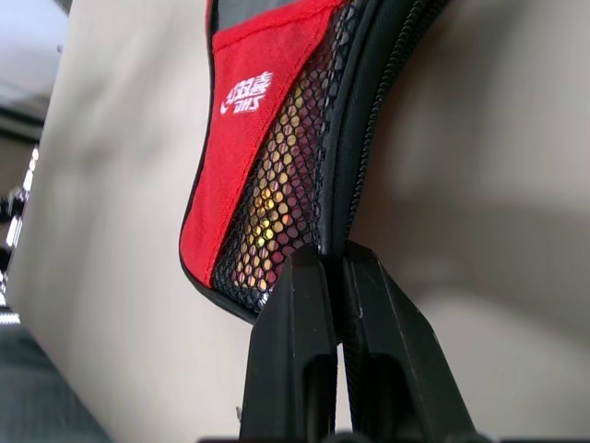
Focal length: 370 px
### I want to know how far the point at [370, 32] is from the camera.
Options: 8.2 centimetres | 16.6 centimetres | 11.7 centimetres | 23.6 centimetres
8.2 centimetres

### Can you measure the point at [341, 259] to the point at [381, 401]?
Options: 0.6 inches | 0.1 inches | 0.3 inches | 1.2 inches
1.2 inches

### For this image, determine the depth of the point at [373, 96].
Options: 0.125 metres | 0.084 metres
0.084 metres

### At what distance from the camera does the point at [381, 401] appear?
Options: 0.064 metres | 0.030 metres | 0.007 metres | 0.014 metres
0.064 metres

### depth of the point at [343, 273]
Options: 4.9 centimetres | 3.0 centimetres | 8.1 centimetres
8.1 centimetres

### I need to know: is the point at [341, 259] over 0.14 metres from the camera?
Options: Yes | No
No

